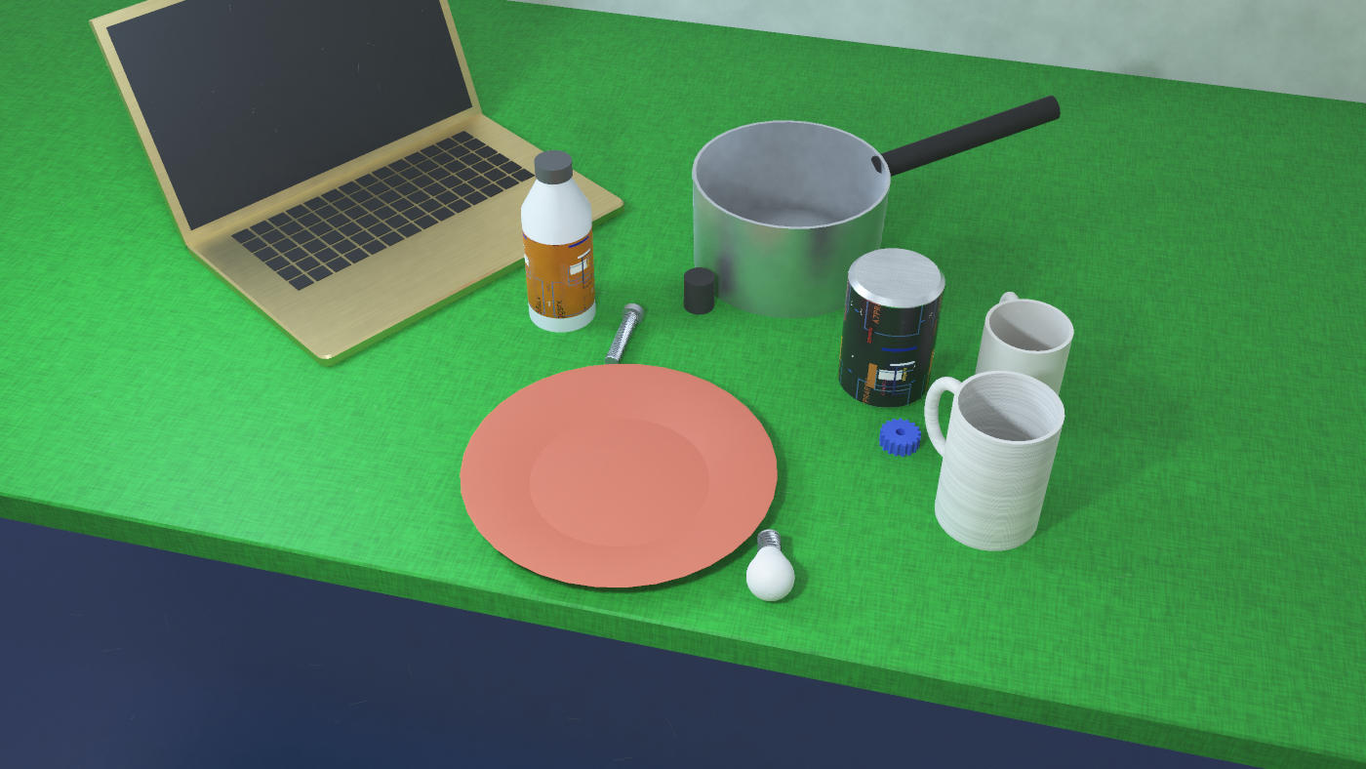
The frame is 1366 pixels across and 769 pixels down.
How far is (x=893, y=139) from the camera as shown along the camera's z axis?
143.7 centimetres

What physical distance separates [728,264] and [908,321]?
197mm

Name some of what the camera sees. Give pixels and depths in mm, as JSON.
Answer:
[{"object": "bolt", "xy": [624, 332], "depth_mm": 1179}, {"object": "mug", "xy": [990, 469], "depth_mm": 967}]

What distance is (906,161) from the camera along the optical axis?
1236 millimetres

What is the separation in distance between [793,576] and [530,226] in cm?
36.6

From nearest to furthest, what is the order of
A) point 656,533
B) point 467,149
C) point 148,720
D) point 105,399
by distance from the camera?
point 656,533 → point 105,399 → point 467,149 → point 148,720

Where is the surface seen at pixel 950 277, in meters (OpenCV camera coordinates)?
(0.239, -0.095, 1.262)

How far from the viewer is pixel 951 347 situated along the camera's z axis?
3.900 feet

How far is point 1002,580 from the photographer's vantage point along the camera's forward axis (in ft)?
3.272

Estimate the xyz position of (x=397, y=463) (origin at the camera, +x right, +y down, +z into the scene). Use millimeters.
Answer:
(-218, 60, 1081)

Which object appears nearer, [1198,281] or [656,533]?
[656,533]

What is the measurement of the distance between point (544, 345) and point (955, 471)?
0.375 metres

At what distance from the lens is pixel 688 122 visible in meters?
1.459

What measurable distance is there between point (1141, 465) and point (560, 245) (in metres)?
0.486

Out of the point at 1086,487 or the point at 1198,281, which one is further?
the point at 1198,281

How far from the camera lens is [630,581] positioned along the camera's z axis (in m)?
0.972

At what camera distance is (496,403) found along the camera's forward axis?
113.3 centimetres

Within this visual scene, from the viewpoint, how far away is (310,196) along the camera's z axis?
133.0cm
